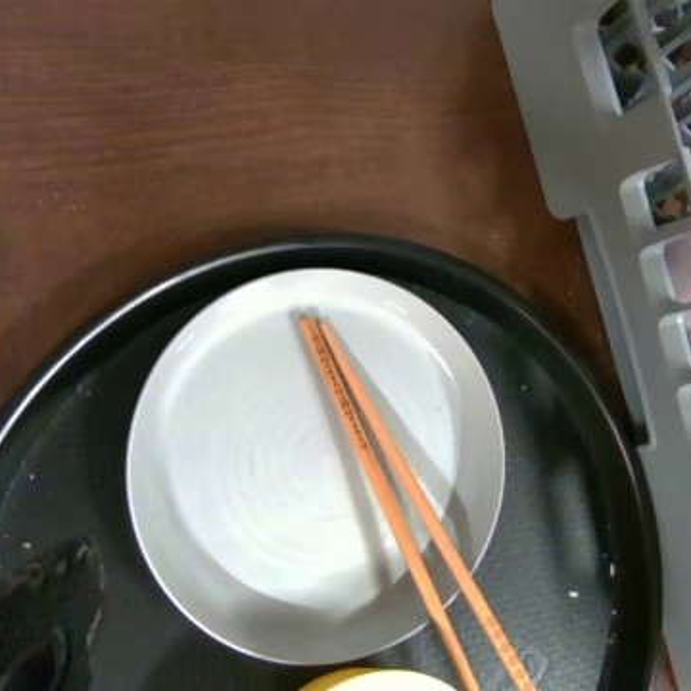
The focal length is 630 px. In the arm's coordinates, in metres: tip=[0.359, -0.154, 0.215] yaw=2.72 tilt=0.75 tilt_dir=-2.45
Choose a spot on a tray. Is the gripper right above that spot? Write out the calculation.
Tray: at (567, 574)
Going straight down, the gripper lands at: (232, 504)
Gap right in the picture ≈ 0.194 m
Gap up in the picture ≈ -0.041 m
Picture right, in the arm's axes = (cos(yaw), sin(yaw)) = (cos(2.72), sin(2.72)) = (-0.912, 0.409)
Picture up, in the arm's axes = (-sin(yaw), cos(yaw)) = (-0.409, -0.912)
Move = gap right · picture right + gap up · picture up = 0.194 · (-0.912, 0.409) + (-0.041) · (-0.409, -0.912) = (-0.160, 0.117) m
Goal = tip + move = (0.359, -0.154) + (-0.160, 0.117) = (0.199, -0.037) m
Length of the move = √((-0.160)² + 0.117²) = 0.198 m
Lined up (within 0.02 m)? 0.198 ≥ 0.02, so no
